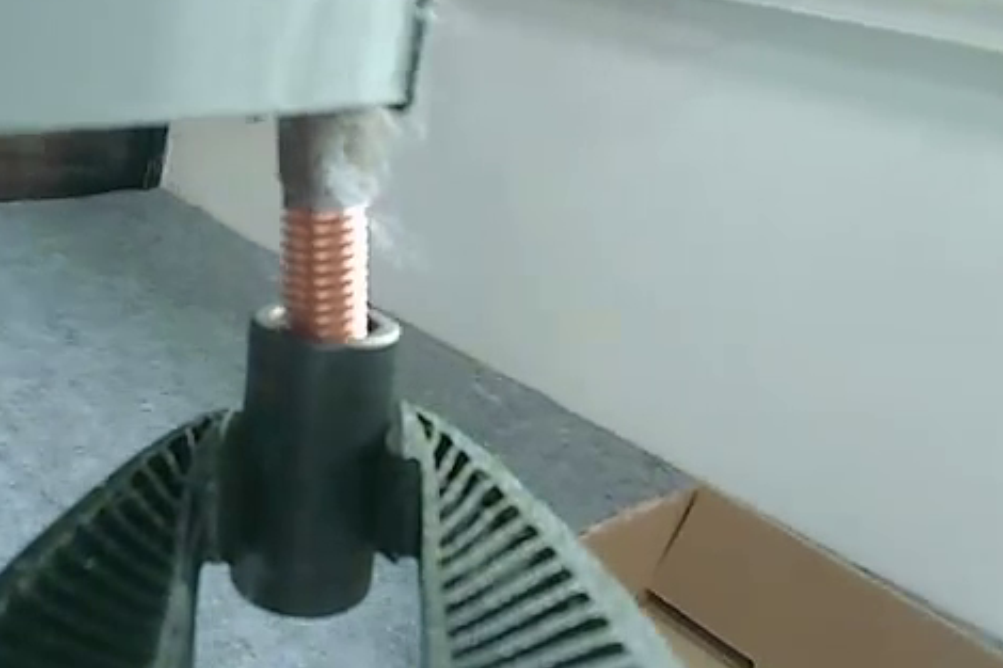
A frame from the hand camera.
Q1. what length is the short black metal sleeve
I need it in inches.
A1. 1.3 in.

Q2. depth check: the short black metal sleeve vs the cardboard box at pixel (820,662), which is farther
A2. The cardboard box.

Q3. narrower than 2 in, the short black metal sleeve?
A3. Yes.

